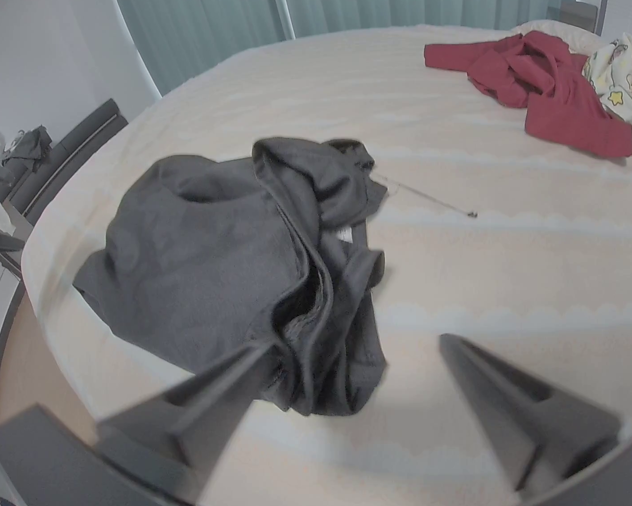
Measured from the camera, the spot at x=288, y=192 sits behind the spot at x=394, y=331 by 3.2cm.
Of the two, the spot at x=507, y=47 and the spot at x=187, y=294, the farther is the spot at x=507, y=47.
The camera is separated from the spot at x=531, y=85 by 16.4cm.
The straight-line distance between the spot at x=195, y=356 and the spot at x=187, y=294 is 4.0cm.
